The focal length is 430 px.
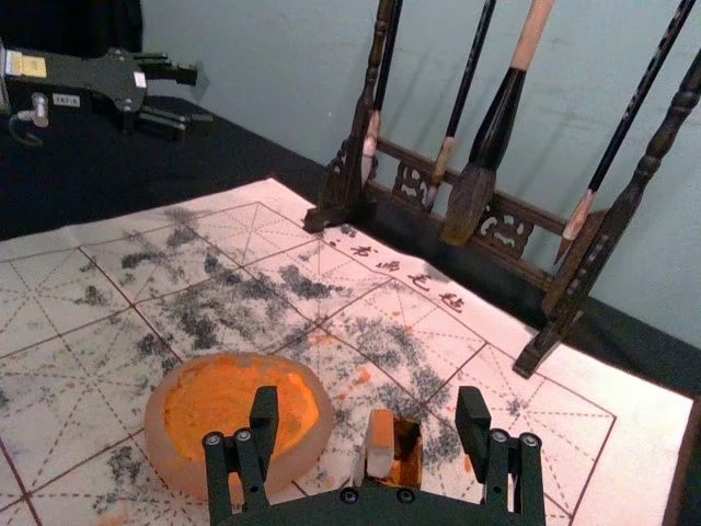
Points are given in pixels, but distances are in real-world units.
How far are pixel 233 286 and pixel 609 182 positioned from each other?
361mm

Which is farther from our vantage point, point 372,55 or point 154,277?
point 372,55

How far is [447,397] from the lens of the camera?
298 millimetres

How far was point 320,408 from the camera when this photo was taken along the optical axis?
253mm

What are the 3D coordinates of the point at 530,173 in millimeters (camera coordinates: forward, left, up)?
(454, -193, 95)

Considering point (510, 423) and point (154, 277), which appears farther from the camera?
point (154, 277)

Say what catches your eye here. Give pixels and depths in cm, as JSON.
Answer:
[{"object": "block", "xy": [380, 443], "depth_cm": 18.5}, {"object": "cup", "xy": [410, 454], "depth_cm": 22.6}]

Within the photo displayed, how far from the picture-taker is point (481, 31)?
32.0 centimetres

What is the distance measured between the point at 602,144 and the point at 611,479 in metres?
0.30

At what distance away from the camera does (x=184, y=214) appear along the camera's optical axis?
1.487 ft

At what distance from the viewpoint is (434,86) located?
1.629 feet

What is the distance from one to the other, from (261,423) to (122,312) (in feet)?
0.72

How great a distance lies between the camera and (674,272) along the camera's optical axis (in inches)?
15.46

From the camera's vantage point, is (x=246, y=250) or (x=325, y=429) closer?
(x=325, y=429)

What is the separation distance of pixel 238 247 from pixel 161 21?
2.091 ft

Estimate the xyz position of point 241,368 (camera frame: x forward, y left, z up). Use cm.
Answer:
(27.0, 6.7, -6.6)

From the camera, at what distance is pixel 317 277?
394mm

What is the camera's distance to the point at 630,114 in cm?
26.7
